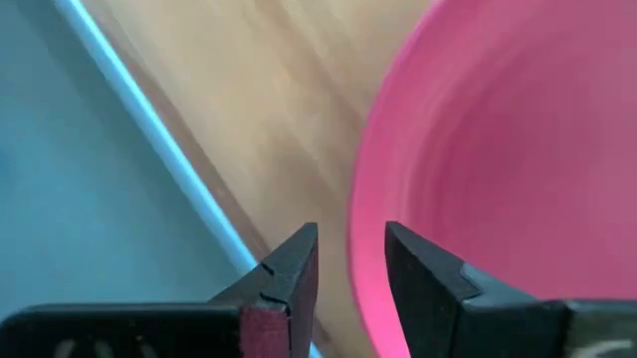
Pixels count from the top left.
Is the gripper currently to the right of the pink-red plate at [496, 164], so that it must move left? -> no
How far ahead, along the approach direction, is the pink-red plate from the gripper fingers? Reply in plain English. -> Approximately 1.7 inches.
